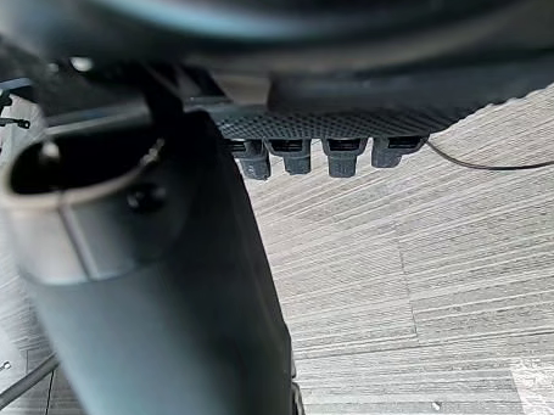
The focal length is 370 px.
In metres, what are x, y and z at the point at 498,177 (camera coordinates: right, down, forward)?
(0.375, -0.052, 0.594)

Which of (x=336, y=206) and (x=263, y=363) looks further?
(x=336, y=206)

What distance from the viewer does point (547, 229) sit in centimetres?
52.9

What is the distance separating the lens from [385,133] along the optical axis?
8.7cm

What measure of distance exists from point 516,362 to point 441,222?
0.259m

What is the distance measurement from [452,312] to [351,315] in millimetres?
209

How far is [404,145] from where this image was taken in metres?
0.102

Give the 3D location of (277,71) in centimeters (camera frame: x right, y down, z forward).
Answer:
(0.0, -1.9, 5.5)

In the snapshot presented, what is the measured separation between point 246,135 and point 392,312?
668 mm

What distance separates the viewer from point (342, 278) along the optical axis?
0.771m

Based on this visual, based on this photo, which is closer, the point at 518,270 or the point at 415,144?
the point at 415,144

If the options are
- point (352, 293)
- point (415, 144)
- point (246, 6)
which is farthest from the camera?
point (352, 293)

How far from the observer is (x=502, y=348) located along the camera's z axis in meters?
0.537

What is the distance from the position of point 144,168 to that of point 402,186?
0.718 metres

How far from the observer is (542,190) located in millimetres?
545

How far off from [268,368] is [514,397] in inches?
24.98

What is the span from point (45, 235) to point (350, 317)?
2.457ft

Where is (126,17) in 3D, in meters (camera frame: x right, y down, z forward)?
(-0.017, -0.021, 0.046)

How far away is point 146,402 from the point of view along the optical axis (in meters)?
0.053

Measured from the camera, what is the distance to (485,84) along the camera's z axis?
0.058 metres

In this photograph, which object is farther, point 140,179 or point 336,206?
point 336,206

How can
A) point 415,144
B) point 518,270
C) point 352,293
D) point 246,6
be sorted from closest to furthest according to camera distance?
1. point 246,6
2. point 415,144
3. point 518,270
4. point 352,293

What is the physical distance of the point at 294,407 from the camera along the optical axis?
0.069 m
